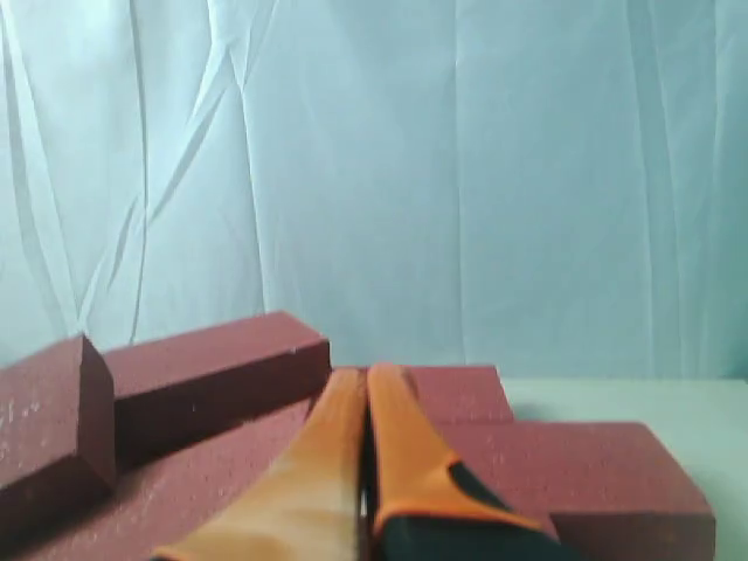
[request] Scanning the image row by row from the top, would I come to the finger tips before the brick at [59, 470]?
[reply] Yes.
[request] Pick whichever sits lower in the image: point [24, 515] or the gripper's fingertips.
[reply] Point [24, 515].
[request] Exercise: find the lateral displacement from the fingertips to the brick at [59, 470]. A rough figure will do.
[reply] 19 centimetres left.
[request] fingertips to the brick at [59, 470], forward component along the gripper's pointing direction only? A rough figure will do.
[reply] ~19 centimetres.
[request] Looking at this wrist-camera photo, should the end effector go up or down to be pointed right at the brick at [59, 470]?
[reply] Down.
